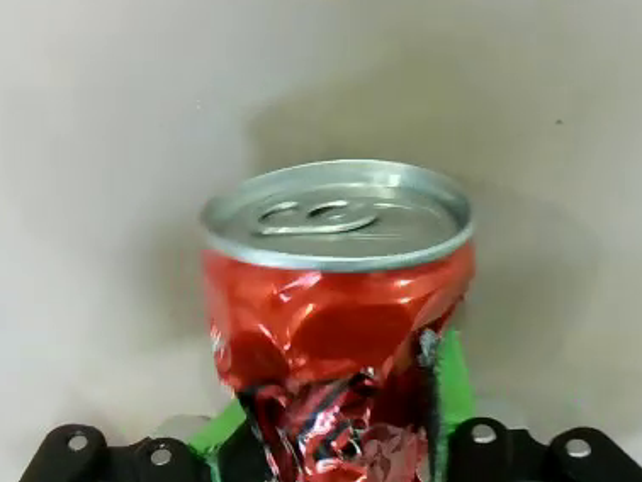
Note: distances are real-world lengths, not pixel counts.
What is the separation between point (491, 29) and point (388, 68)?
2.5cm

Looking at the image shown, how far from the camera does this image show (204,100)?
139 mm

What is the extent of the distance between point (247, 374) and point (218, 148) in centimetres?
5.5

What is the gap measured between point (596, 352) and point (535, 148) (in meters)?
0.071

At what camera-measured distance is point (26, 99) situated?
0.457 feet

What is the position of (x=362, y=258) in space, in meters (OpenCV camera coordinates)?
(0.007, 0.003, 0.112)

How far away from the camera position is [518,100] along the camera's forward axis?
13.7 cm

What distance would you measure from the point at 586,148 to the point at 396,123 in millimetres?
49

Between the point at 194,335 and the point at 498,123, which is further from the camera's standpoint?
the point at 194,335

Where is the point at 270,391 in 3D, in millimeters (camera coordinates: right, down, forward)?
(-10, 30, 121)

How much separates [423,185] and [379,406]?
0.166ft

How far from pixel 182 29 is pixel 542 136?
3.49 inches

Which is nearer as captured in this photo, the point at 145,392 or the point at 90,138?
the point at 90,138

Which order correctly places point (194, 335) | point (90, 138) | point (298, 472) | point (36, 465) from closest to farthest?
point (36, 465), point (298, 472), point (90, 138), point (194, 335)

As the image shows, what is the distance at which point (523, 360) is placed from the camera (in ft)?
0.573

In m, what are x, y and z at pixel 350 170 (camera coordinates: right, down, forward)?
(0.007, -0.016, 0.140)

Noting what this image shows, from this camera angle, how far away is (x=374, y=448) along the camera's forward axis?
0.396 ft

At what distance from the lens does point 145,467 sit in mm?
99

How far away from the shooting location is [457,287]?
12.2 cm

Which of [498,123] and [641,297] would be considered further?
[641,297]

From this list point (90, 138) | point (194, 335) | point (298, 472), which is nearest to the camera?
point (298, 472)

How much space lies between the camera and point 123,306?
0.168 meters

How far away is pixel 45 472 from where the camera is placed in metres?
0.096
